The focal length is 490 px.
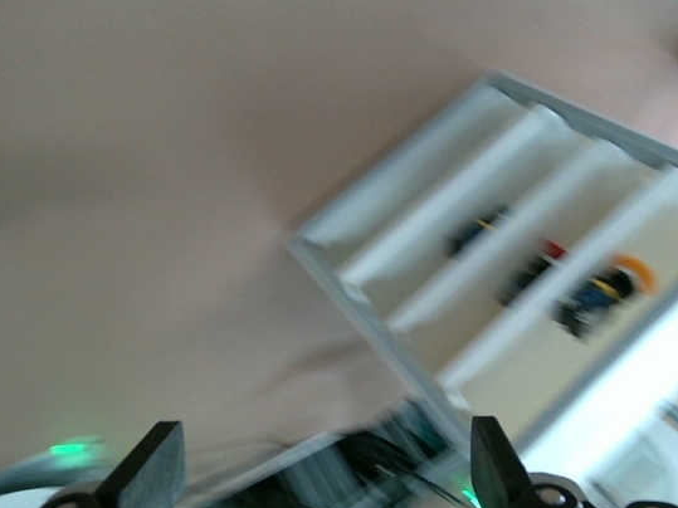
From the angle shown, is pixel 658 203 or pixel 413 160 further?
pixel 413 160

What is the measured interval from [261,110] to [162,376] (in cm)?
30.5

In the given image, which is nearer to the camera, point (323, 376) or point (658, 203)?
point (658, 203)

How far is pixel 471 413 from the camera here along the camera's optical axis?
368mm

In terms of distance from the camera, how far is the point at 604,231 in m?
0.368

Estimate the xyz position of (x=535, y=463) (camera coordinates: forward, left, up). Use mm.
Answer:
(342, -140, -149)

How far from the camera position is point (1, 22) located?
0.286 m

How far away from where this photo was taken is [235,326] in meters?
0.544

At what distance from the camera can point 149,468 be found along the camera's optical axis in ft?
0.423

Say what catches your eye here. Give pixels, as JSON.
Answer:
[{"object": "drawer", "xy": [661, 264]}]

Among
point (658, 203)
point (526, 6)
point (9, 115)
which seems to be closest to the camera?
point (9, 115)

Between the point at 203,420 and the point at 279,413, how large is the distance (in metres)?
0.123

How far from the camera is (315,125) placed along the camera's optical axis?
441 mm

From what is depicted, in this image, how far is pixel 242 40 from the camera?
363mm

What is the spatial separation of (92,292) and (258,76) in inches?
9.06

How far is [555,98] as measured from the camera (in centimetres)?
44.4

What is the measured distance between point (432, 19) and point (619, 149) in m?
0.202

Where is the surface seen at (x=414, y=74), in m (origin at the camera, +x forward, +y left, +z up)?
(0.466, -0.073, 0.174)
